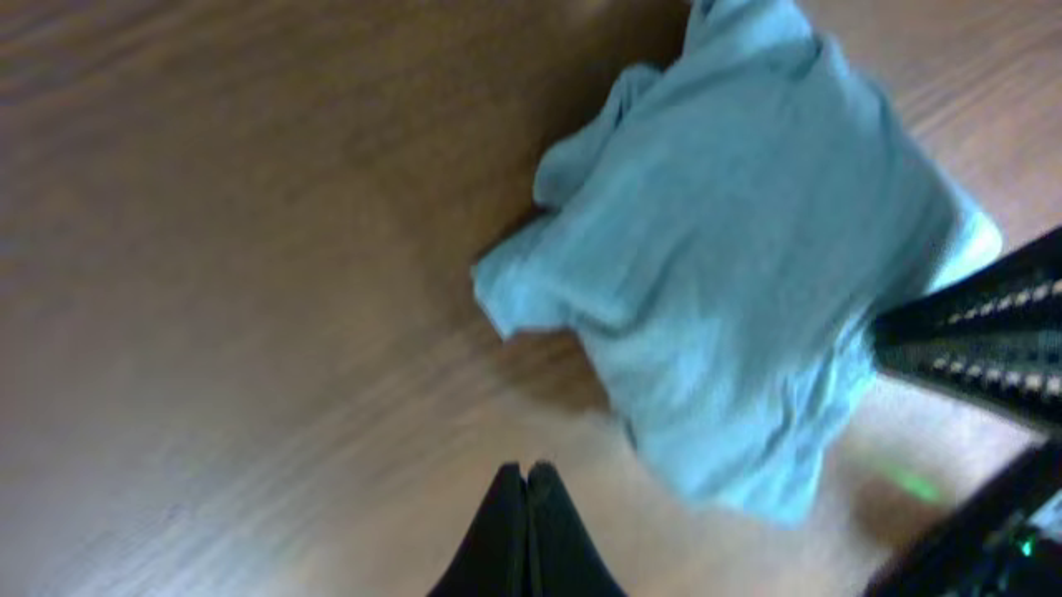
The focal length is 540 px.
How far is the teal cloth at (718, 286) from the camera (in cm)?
20.5
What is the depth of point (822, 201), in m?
0.199
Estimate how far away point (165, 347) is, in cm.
18.3
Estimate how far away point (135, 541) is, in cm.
19.5
